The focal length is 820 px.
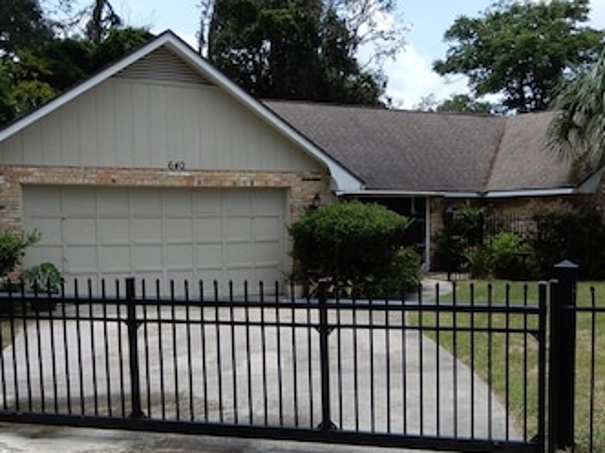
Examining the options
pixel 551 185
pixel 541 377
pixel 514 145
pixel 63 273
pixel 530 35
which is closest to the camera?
pixel 541 377

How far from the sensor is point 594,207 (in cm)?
2011

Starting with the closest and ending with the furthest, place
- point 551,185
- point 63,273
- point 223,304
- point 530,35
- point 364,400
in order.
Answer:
point 223,304 → point 364,400 → point 63,273 → point 551,185 → point 530,35

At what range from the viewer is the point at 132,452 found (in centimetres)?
605

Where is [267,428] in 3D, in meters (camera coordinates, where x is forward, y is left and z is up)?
(6.05, 0.26, -1.51)

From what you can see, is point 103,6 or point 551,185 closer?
point 551,185

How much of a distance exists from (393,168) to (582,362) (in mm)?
12490

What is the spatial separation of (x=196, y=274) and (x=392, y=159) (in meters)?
7.29

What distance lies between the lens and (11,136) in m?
15.3

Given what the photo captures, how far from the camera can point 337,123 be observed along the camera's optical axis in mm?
23050

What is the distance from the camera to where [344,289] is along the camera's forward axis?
15384 millimetres

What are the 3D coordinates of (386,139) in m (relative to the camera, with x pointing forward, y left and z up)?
(22.84, -2.36, 2.39)

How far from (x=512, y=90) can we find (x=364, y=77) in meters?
7.43

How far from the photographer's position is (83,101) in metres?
15.8

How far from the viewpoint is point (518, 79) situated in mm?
39875

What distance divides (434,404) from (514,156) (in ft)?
54.6

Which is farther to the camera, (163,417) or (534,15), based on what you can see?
(534,15)

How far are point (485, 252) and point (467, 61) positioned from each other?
958 inches

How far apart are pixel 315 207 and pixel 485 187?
6604mm

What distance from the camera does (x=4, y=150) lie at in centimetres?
1537

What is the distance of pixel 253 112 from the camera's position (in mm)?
17003

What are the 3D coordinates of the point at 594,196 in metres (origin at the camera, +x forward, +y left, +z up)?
(20.06, -7.33, 0.77)

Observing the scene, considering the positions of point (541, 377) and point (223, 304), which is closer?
point (541, 377)
